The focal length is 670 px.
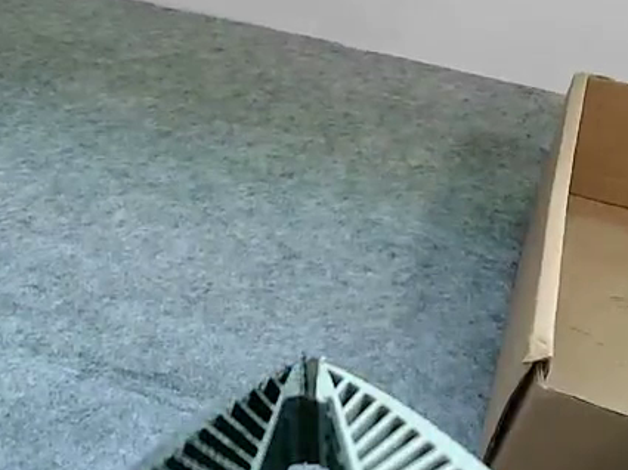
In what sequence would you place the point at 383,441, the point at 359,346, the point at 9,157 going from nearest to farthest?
the point at 383,441 < the point at 359,346 < the point at 9,157

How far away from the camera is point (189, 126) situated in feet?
1.145

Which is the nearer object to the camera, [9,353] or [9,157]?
[9,353]

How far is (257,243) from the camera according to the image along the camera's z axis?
0.284 m

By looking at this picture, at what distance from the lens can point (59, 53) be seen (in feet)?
1.296

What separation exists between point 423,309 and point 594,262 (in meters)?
0.089

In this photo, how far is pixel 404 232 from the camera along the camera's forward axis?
0.974 ft

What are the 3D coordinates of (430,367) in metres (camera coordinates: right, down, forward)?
(0.043, 0.049, 0.243)

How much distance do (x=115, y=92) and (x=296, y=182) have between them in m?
0.122

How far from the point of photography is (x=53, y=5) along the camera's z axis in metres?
0.437

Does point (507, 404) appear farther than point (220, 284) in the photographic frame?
No

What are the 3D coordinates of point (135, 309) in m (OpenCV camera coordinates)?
(-0.067, 0.028, 0.251)

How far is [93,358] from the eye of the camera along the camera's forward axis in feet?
0.760

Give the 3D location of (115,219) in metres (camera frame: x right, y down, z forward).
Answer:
(-0.085, -0.007, 0.290)

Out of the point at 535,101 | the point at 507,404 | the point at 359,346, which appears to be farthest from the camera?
the point at 535,101

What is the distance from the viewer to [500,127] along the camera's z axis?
37.4cm

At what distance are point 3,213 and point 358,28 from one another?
24.8cm

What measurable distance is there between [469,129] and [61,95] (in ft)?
0.720

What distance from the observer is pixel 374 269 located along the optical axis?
277mm

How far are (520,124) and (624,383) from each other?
0.177 meters

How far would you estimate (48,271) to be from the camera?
0.260 m

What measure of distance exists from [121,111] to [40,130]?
41mm

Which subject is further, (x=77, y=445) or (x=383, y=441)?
(x=77, y=445)
